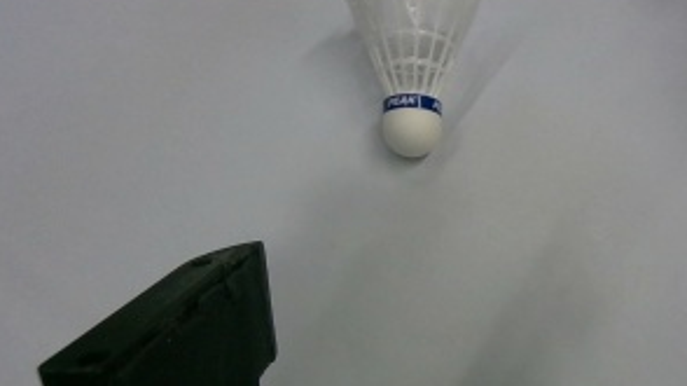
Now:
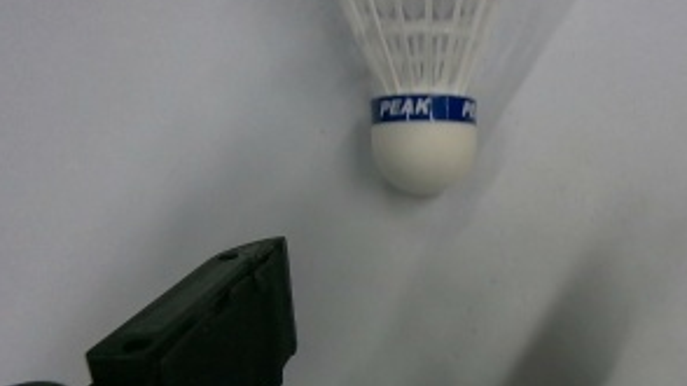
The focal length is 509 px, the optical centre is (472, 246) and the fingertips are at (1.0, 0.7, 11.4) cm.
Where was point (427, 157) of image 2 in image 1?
[415, 130]
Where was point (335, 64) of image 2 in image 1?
[361, 95]
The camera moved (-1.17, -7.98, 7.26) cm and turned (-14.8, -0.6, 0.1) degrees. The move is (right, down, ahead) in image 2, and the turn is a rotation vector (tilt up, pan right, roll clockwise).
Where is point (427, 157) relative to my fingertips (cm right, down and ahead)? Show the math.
Same point in image 1: (415, 130)
Lens distortion: small
With the camera's turn undone = (415, 130) rotated by (14.8, 0.6, -0.1) degrees = (415, -20)
Parallax in y = -20 - 157 = -177 px
Pixels from centre = -20 - 246 = -266 px
Depth = (focal length × move down - pixels from centre × move ahead) / parallax = (509 × (-7.98) - (-266) × 7.26) / (-177) = (-4061.82 - (-1931.16)) / (-177) = -2130.66 / (-177) = 12.0 cm
Right of the camera = (x - centre x) × depth / focal length = (427 - 472) × 12.0 / 509 = -1.1 cm
Down from the camera = (y - centre y) × depth / focal length = (157 - 246) × 12.0 / 509 = -2.1 cm
From the fingertips = (right, down, depth) - fingertips = (-1.1, -2.1, 12.0) - (1.0, 0.7, 11.4) = (-2.1, -2.8, 0.6) cm
Would closing now pinch that exact spot? no
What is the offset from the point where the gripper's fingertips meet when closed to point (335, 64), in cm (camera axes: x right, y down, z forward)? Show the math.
Same point in image 1: (361, 95)
Lens distortion: small
With the camera's turn undone = (361, 95) rotated by (14.8, 0.6, -0.1) degrees = (353, -63)
Parallax in y = -63 - 64 = -127 px
Pixels from centre = -63 - 246 = -309 px
Depth = (focal length × move down - pixels from centre × move ahead) / parallax = (509 × (-7.98) - (-309) × 7.26) / (-127) = (-4061.82 - (-2243.34)) / (-127) = -1818.48 / (-127) = 14.3 cm
Right of the camera = (x - centre x) × depth / focal length = (335 - 472) × 14.3 / 509 = -3.8 cm
Down from the camera = (y - centre y) × depth / focal length = (64 - 246) × 14.3 / 509 = -5.1 cm
From the fingertips = (right, down, depth) - fingertips = (-3.8, -5.1, 14.3) - (1.0, 0.7, 11.4) = (-4.8, -5.8, 2.9) cm
Would closing now pinch that exact spot? no
